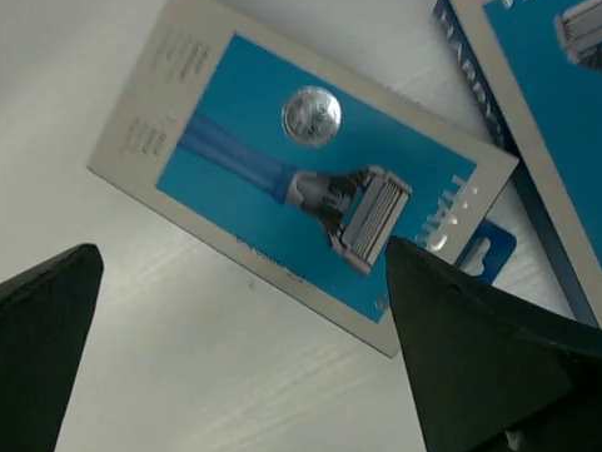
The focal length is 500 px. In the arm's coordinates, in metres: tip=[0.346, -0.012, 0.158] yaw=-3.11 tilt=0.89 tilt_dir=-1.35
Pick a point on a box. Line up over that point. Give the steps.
Box: pixel (263, 147)
Going straight down, the gripper lands at: (295, 225)
Offset right in the picture ≈ -0.015 m
Offset up in the picture ≈ 0.038 m
Picture right, in the arm's axes = (cos(yaw), sin(yaw)) = (cos(-3.11), sin(-3.11)) = (-1.000, -0.032)
Picture up, in the arm's axes = (-sin(yaw), cos(yaw)) = (0.032, -1.000)
Move = offset right × picture right + offset up × picture up = -0.015 × (-1.000, -0.032) + 0.038 × (0.032, -1.000) = (0.016, -0.038) m
Target = tip + move = (0.346, -0.012) + (0.016, -0.038) = (0.362, -0.050) m
Distance to move = √(0.016² + (-0.038)²) = 0.041 m
Lined up before the move (within 0.02 m)? 0.041 ≥ 0.02, so no
